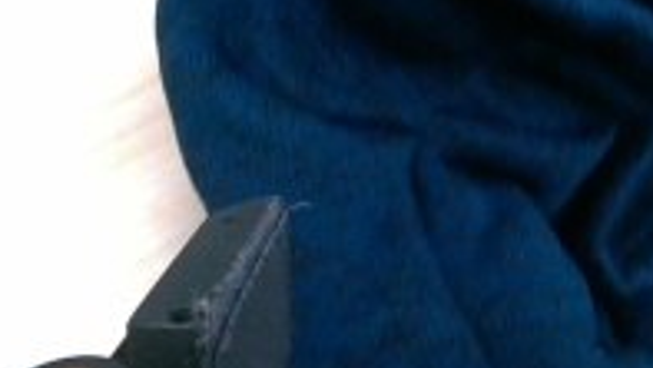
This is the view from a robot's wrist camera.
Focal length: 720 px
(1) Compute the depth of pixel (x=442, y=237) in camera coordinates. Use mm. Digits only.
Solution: 187
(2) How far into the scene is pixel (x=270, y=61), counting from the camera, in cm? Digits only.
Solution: 20.0
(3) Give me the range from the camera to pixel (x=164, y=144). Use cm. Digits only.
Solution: 24.9
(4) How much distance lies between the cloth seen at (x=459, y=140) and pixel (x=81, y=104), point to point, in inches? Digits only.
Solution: 5.3
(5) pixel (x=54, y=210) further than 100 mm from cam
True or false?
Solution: true
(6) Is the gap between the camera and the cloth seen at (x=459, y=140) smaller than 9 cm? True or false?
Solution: false
